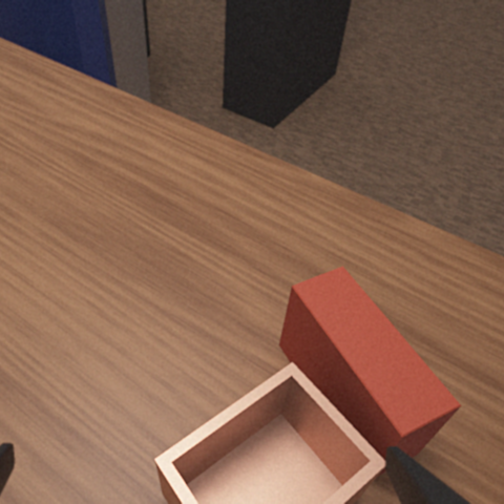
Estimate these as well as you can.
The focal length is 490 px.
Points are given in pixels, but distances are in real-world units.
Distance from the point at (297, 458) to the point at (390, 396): 8.3 cm
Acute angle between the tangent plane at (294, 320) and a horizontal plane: 90°
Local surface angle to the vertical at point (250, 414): 0°
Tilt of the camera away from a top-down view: 42°
